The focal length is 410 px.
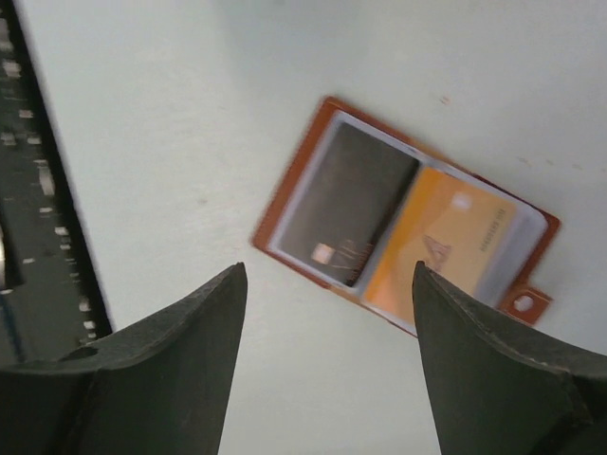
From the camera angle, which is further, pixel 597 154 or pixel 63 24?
pixel 63 24

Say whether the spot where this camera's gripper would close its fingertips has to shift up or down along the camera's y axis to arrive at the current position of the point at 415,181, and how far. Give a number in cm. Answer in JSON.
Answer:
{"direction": "up", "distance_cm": 4.3}

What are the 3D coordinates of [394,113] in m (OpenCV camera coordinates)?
(0.054, -0.068, 0.241)

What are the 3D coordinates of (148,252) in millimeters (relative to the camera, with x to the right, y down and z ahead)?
(-103, 17, 280)

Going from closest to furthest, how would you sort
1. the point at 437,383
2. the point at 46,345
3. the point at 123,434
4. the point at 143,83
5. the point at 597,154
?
the point at 123,434
the point at 437,383
the point at 597,154
the point at 143,83
the point at 46,345

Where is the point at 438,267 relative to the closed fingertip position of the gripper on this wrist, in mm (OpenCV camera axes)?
(66, 6, 74)

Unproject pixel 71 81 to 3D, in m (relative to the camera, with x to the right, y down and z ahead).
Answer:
(-0.152, -0.096, 0.278)

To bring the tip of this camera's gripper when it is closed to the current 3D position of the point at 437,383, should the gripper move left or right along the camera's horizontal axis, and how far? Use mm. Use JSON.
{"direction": "right", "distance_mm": 28}

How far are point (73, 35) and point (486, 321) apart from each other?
0.993 ft

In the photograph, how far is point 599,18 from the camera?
21.5cm

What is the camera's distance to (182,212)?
272mm

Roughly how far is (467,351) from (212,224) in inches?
8.16

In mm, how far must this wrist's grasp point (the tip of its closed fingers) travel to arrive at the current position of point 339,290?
104

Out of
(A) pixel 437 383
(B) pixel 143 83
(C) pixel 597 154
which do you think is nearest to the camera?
(A) pixel 437 383

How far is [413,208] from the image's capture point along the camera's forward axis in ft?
0.75

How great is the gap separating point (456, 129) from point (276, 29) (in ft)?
0.41

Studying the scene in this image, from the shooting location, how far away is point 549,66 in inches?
8.76

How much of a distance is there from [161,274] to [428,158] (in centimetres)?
18.7

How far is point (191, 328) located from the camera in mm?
91

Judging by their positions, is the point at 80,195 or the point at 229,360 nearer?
the point at 229,360

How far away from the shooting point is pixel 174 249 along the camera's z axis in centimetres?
27.6

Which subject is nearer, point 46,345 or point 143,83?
point 143,83

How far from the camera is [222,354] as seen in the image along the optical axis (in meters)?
0.12

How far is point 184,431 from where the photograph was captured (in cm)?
8.6

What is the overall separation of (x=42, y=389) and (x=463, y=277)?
20.9cm

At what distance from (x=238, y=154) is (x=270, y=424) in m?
0.18

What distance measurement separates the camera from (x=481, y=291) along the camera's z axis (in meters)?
0.22
